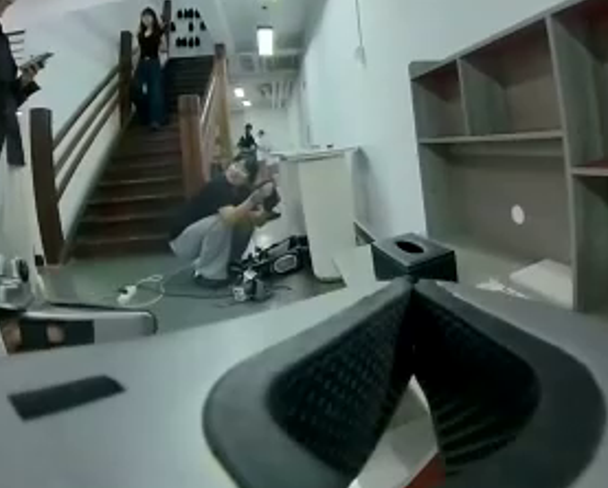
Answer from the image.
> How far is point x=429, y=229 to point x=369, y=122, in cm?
111.6 cm.
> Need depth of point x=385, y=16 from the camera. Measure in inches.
53.6 in.
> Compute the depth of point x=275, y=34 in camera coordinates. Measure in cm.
424.5 cm.
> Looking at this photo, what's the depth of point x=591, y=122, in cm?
40.3 cm.
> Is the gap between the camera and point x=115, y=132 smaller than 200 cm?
Nope.
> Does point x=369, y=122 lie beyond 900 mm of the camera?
Yep.
